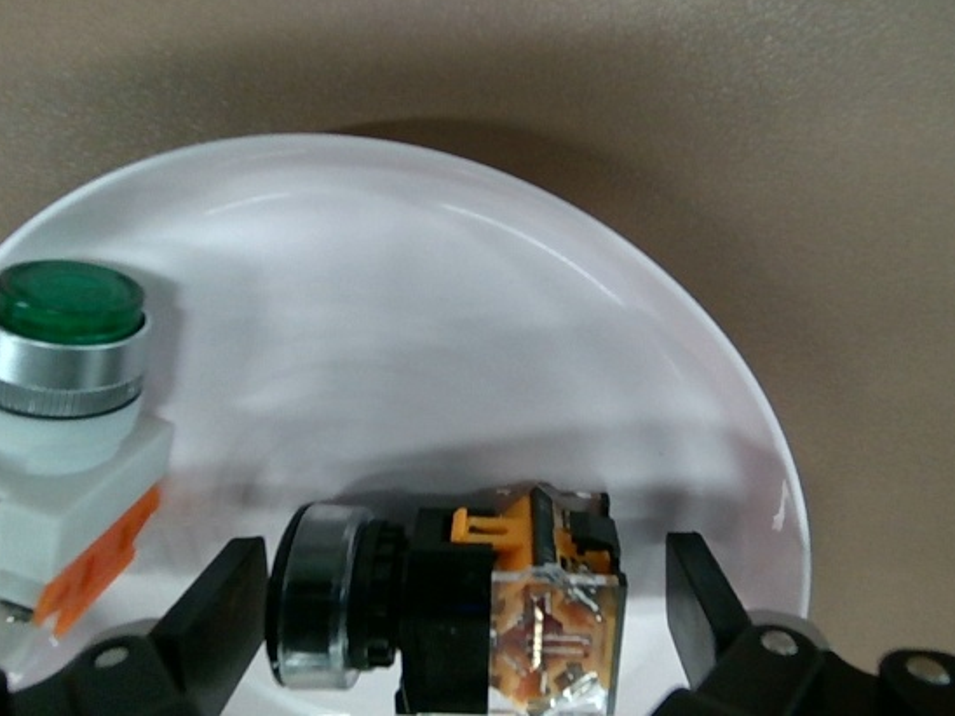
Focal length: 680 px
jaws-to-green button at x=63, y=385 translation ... 6.7 centimetres left, 5.0 centimetres up, 4.2 centimetres back
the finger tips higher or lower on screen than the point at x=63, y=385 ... lower
